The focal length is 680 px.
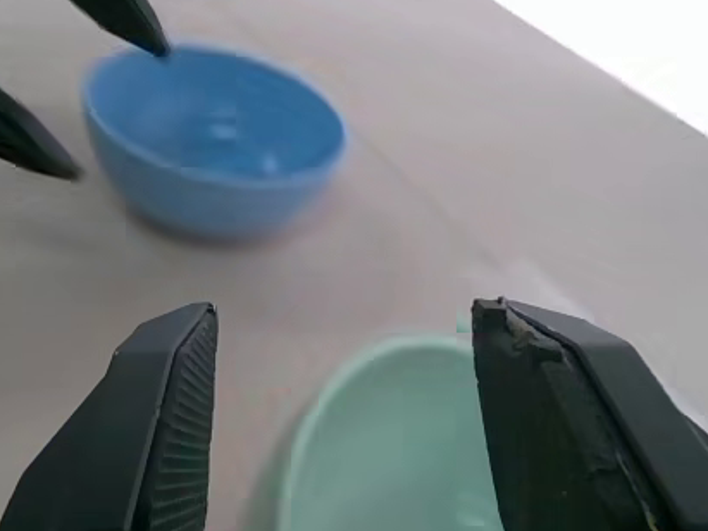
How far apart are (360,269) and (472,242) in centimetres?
8.9

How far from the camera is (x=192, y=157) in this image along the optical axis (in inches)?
13.66

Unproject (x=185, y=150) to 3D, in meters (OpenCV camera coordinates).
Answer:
(-0.088, -0.059, 0.344)

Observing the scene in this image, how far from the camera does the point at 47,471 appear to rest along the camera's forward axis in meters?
0.06

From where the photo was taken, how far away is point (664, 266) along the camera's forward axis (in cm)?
45.8

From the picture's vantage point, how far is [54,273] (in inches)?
10.67

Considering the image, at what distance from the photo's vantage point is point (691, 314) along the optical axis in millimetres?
424

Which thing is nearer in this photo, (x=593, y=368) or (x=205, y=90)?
(x=593, y=368)

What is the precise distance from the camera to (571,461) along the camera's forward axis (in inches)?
2.72

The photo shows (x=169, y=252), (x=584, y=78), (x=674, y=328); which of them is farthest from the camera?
(x=584, y=78)

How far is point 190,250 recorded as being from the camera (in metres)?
0.31

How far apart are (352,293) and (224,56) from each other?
0.14 m

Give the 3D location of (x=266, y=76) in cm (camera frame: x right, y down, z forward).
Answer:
(-4.8, -10.2, 36.3)

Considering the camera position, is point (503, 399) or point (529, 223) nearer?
point (503, 399)

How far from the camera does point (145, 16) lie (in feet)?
0.91

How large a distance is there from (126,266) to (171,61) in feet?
0.37

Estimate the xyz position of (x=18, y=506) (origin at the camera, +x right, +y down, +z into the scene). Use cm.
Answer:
(-3.0, 2.2, 5.9)

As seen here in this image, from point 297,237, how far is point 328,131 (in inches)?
2.59

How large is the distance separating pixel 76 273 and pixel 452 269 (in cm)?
19.7

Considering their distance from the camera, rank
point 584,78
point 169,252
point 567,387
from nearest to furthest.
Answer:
1. point 567,387
2. point 169,252
3. point 584,78

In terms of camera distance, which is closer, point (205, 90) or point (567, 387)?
point (567, 387)

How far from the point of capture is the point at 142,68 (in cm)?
31.8

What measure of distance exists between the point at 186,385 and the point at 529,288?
1.086ft
